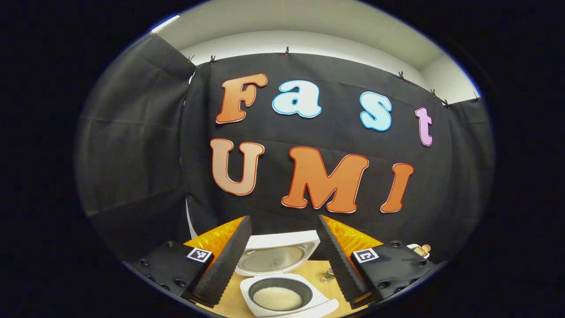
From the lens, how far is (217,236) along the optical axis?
0.10 metres

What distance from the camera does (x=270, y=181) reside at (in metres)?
0.65

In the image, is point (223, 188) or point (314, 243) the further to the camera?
point (223, 188)

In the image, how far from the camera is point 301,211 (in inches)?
24.81

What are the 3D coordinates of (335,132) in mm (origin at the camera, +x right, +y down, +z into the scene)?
(241, -145, 598)

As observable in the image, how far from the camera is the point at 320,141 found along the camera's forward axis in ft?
2.00

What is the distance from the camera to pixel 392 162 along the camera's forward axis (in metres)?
0.55

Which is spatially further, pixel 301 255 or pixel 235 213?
pixel 235 213

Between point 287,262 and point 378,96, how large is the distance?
0.92m

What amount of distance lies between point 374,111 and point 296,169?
528mm

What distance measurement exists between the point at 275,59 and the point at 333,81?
1.226 feet

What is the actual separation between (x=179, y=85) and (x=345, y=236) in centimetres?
111.0

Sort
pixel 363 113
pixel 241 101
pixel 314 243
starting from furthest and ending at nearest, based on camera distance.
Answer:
1. pixel 241 101
2. pixel 363 113
3. pixel 314 243

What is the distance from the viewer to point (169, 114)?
0.60 metres

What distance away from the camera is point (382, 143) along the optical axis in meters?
0.56

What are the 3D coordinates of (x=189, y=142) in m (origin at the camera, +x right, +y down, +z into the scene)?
(-0.580, -0.124, 0.740)

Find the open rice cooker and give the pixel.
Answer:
[282,276]

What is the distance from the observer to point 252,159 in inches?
25.92
